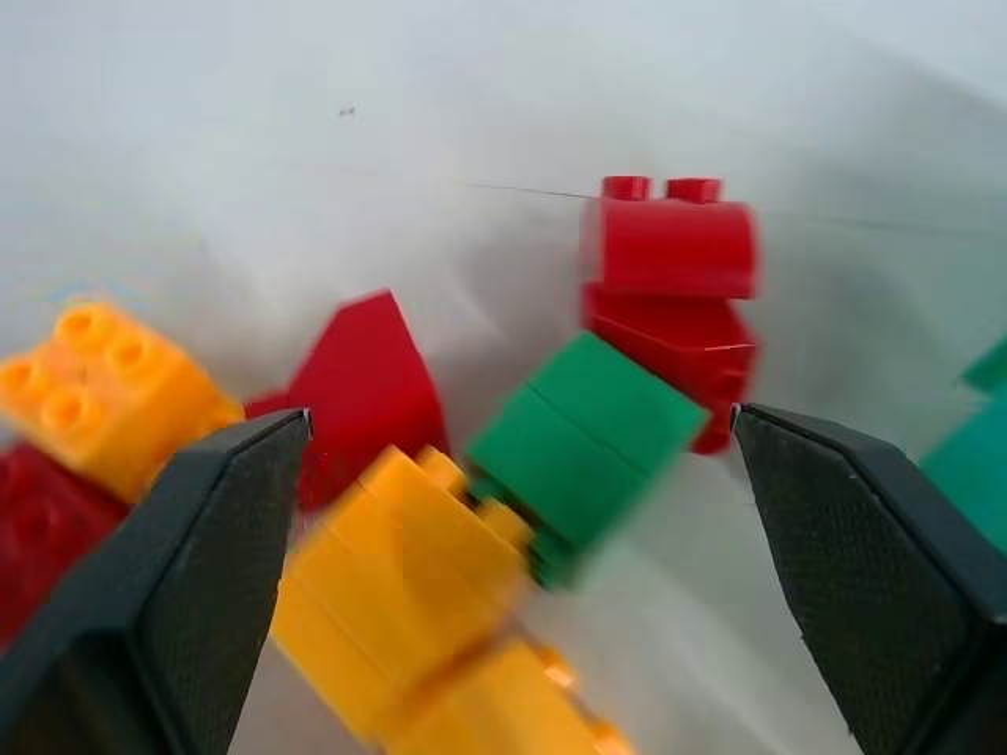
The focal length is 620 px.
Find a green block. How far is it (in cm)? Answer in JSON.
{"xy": [600, 389], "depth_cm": 11.9}
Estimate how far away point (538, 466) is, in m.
0.111
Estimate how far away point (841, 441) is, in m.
0.077
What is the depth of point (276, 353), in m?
0.154
